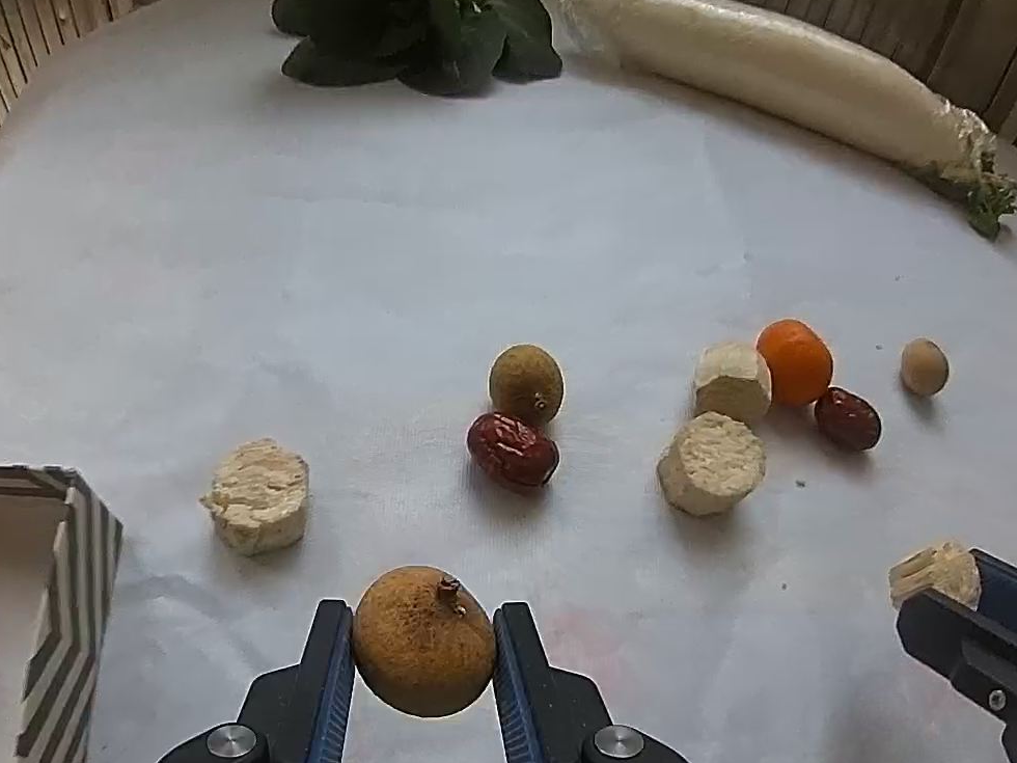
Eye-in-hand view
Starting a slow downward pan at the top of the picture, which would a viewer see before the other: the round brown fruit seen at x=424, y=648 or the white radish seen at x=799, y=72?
the white radish
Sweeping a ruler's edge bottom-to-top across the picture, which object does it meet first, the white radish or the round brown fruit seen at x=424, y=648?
the round brown fruit
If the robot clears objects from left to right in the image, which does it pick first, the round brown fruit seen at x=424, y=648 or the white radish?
the round brown fruit
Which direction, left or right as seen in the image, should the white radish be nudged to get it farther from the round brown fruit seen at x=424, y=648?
right
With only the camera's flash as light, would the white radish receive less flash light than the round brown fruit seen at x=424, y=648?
yes
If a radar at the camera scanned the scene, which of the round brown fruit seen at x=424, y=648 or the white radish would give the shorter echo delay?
the round brown fruit
